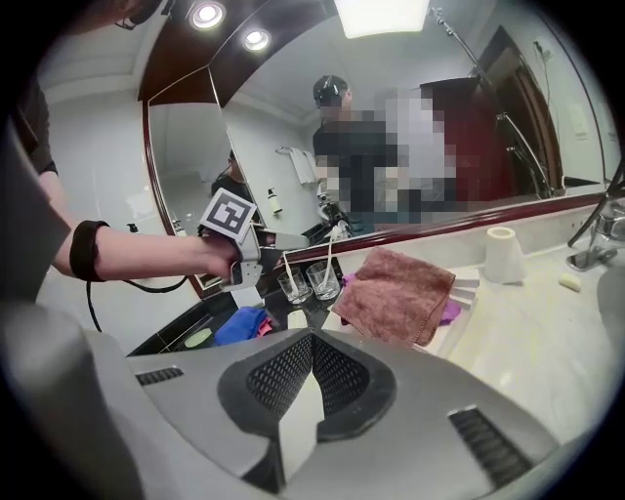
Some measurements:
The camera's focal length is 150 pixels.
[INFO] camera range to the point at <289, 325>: 31.6 centimetres
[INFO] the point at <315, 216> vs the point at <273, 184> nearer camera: the point at <273, 184>
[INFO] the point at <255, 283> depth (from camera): 23.8 centimetres
